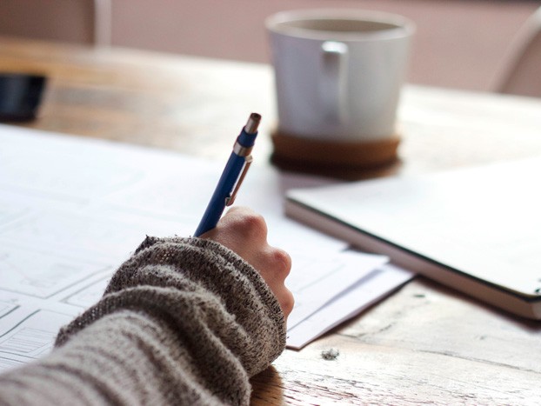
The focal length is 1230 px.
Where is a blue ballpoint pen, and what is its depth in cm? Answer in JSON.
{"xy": [230, 176], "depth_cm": 63.2}
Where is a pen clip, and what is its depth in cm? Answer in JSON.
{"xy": [238, 183], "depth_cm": 63.5}
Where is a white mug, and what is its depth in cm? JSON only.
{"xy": [339, 73], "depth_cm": 86.6}
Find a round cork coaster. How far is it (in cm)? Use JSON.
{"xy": [333, 155], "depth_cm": 90.5}
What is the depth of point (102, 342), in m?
0.533
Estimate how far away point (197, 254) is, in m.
0.582
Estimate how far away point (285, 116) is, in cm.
92.4
